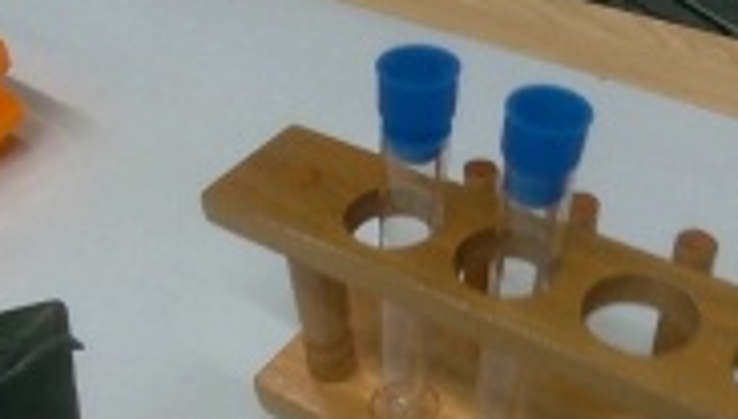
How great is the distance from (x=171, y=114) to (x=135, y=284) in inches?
4.34

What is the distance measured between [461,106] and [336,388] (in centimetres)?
17.3

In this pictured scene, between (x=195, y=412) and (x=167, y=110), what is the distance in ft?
0.59

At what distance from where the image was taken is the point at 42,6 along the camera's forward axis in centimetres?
50.5

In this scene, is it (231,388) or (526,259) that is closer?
(526,259)

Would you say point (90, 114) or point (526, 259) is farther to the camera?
point (90, 114)

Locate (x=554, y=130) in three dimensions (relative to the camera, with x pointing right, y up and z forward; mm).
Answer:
(33, 14, 158)

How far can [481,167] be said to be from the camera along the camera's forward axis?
9.21 inches

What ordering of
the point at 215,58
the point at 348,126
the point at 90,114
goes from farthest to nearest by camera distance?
the point at 215,58, the point at 90,114, the point at 348,126

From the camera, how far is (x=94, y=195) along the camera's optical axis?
0.36 m

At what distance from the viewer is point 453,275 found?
7.18 inches

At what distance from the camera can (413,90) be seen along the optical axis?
0.548 ft

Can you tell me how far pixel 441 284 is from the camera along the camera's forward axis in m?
0.18

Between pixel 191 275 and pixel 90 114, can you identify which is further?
pixel 90 114

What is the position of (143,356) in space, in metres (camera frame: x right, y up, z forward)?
(-0.074, -0.049, 0.290)

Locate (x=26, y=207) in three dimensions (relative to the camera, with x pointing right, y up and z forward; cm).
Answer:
(-13.8, 0.0, 36.1)

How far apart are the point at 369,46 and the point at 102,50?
5.40 inches

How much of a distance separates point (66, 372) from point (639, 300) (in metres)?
0.13

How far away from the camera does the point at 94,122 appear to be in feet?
1.33

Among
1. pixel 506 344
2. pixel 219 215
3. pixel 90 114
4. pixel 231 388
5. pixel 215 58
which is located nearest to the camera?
pixel 506 344

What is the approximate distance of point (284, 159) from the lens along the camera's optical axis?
0.724 ft

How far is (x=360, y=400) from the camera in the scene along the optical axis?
9.76 inches

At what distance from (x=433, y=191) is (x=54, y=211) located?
220 millimetres
